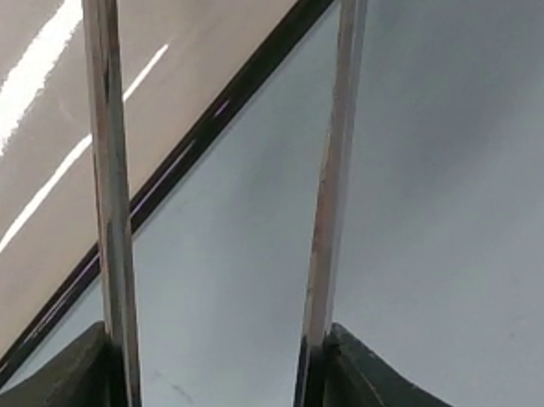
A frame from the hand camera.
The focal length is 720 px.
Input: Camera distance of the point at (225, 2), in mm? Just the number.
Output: 192
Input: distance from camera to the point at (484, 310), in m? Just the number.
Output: 0.219
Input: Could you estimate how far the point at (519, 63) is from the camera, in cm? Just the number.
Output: 20.2
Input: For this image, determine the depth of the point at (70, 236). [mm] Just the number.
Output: 205
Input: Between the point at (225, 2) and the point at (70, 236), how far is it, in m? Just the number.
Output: 0.078
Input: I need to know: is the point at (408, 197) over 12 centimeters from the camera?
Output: yes
